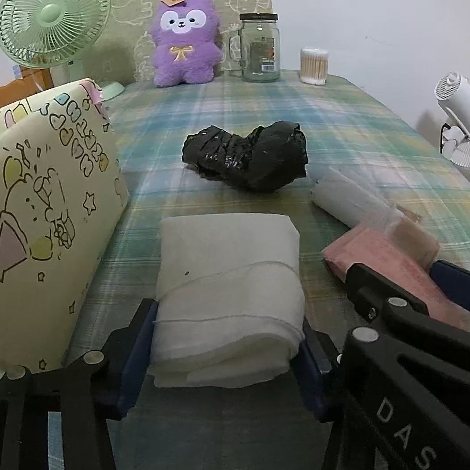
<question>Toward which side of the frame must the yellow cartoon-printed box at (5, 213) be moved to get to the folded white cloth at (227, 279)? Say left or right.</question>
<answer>Right</answer>
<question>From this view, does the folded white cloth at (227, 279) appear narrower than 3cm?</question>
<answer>No</answer>
